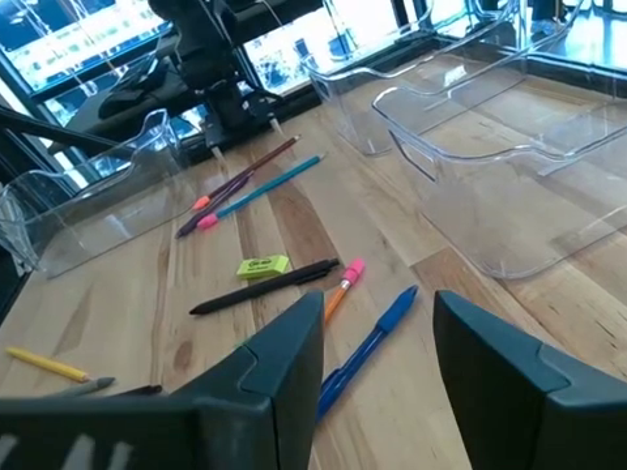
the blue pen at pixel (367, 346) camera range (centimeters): 28.1
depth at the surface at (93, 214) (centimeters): 56.5
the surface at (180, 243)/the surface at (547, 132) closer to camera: surface at (547, 132)
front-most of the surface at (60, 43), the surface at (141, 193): surface at (141, 193)
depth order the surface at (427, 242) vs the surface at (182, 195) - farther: surface at (182, 195)
